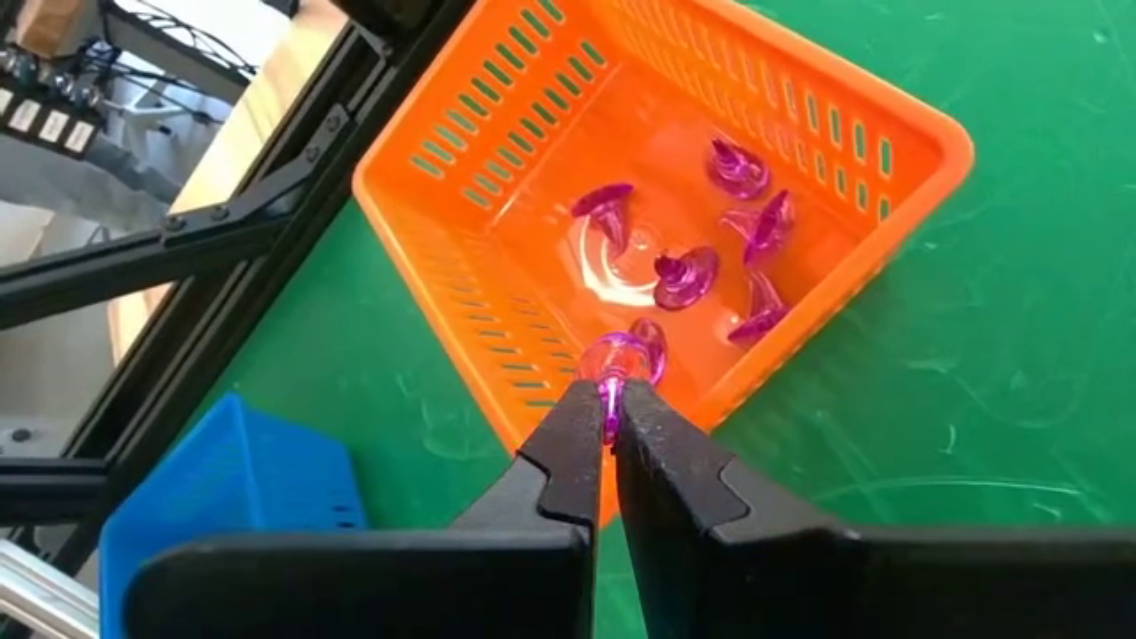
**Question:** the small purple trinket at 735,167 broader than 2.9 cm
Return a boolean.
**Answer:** False

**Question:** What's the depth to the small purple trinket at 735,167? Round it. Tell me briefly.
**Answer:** Somewhere near 18 cm.

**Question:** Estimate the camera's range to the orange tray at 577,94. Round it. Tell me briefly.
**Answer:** Depth: 22 cm.

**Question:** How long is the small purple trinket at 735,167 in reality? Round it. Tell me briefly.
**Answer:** 2 cm or so.

